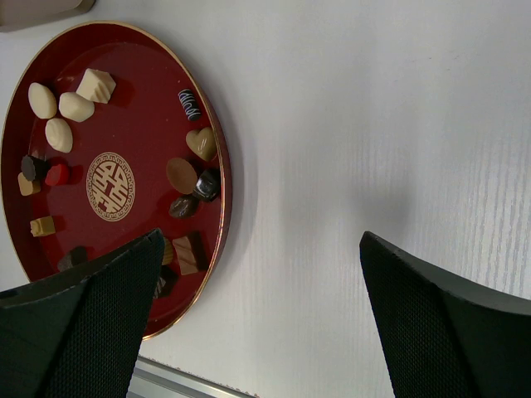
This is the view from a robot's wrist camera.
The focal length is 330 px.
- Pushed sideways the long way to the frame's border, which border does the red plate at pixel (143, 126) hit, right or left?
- Right
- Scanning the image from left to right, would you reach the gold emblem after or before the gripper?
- Before
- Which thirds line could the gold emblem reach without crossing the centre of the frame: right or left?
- Left
